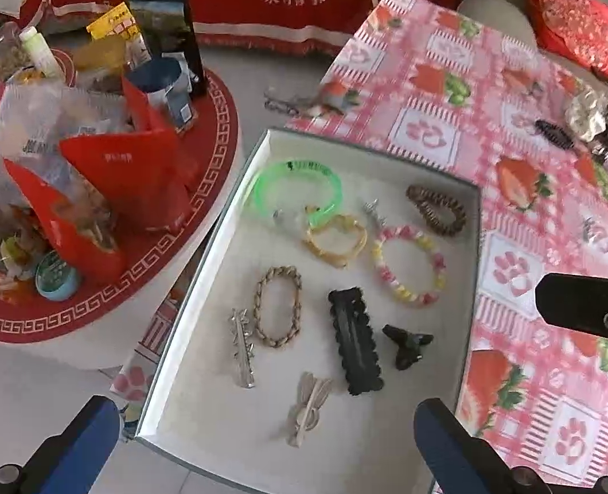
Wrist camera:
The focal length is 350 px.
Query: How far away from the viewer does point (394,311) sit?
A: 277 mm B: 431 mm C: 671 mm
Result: A
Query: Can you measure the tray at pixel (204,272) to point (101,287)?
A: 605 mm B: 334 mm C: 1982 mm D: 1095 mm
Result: B
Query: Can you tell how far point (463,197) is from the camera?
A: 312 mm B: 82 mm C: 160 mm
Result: A
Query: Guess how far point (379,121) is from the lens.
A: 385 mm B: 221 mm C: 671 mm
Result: A
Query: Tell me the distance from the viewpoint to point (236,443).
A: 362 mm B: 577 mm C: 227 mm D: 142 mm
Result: C
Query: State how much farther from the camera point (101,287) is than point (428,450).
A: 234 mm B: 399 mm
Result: B
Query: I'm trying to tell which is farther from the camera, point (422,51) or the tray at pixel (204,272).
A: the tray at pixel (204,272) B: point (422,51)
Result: B
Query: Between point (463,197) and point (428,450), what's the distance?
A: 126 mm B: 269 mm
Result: B
